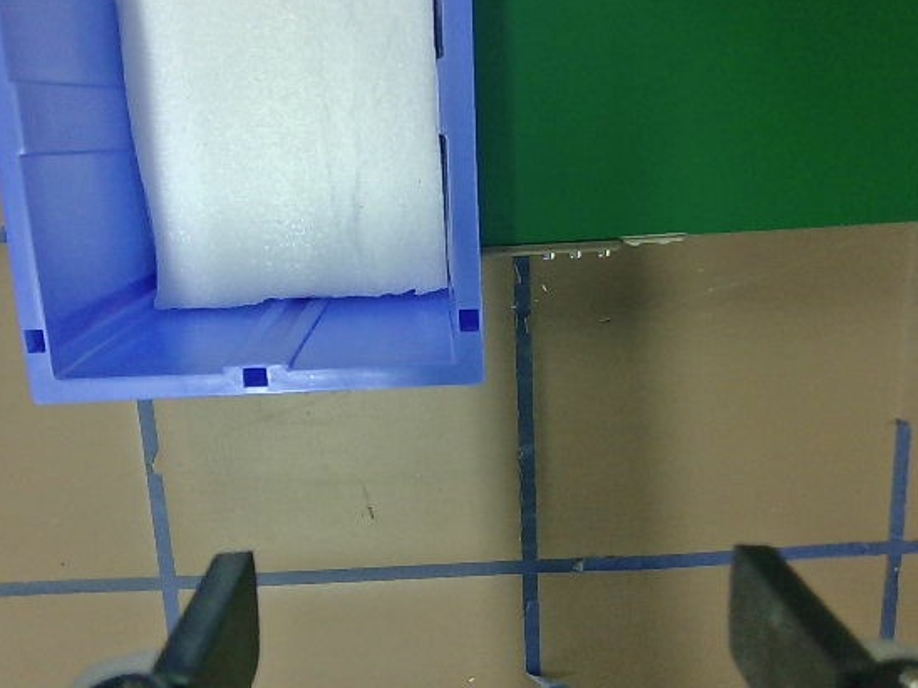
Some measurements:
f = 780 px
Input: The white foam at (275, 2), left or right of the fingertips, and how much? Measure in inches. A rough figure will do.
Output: 4 inches left
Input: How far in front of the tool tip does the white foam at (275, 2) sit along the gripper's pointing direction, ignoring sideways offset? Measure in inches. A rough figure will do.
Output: approximately 11 inches
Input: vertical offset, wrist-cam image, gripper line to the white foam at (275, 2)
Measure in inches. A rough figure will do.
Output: 7 inches up
